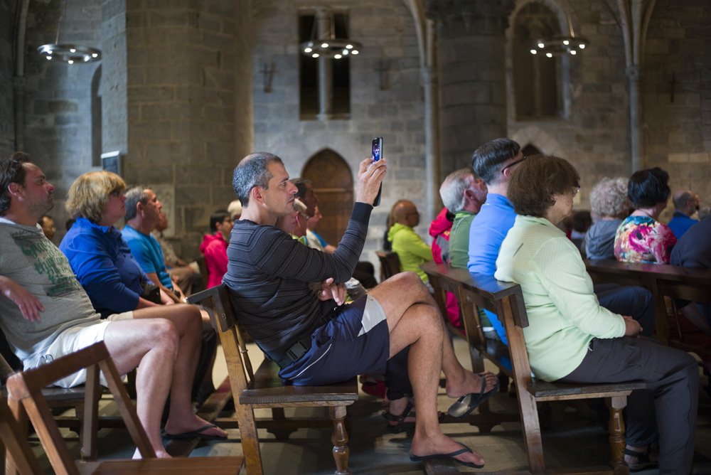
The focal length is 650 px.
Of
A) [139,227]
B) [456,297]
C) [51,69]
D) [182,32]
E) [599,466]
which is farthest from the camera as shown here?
[51,69]

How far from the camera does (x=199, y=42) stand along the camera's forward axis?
6262 millimetres

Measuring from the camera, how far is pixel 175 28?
243 inches

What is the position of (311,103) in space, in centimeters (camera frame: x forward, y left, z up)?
(1274, 87, 264)

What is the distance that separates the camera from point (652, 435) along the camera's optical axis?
8.23ft

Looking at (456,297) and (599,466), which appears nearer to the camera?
(599,466)

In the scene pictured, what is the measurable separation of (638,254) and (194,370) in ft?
7.94

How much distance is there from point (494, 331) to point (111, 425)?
189 cm

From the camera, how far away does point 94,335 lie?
2.38m

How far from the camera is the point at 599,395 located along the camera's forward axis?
2217 millimetres

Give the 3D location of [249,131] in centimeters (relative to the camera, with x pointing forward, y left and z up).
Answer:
(740, 121, 121)

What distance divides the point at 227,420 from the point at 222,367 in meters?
1.67

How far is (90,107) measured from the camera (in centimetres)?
1195

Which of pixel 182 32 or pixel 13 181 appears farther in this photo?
pixel 182 32

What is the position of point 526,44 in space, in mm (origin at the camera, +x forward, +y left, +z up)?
(12695, -3351, 3782)

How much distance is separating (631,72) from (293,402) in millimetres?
12205

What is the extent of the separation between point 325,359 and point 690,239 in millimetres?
1855

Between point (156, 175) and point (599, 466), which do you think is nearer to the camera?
point (599, 466)

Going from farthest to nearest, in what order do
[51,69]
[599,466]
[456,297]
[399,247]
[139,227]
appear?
[51,69] > [399,247] > [139,227] > [456,297] > [599,466]

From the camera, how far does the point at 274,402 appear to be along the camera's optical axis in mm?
2158

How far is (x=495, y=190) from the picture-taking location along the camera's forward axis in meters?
3.04

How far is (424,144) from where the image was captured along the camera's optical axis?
12352 mm

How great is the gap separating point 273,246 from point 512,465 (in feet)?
4.39
